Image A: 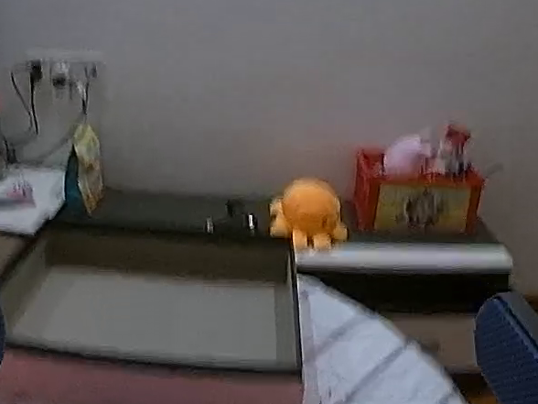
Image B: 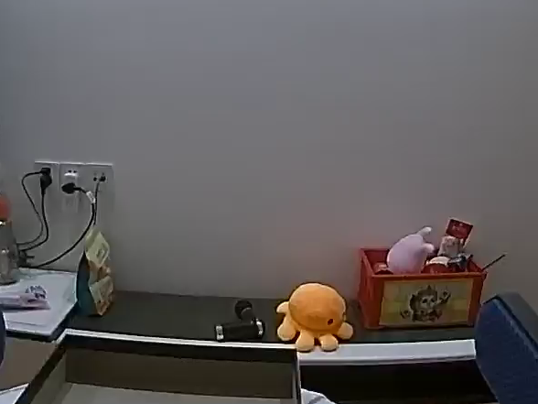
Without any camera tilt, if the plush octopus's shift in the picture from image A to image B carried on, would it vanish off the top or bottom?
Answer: bottom
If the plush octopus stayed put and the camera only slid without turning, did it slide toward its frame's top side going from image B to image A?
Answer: no
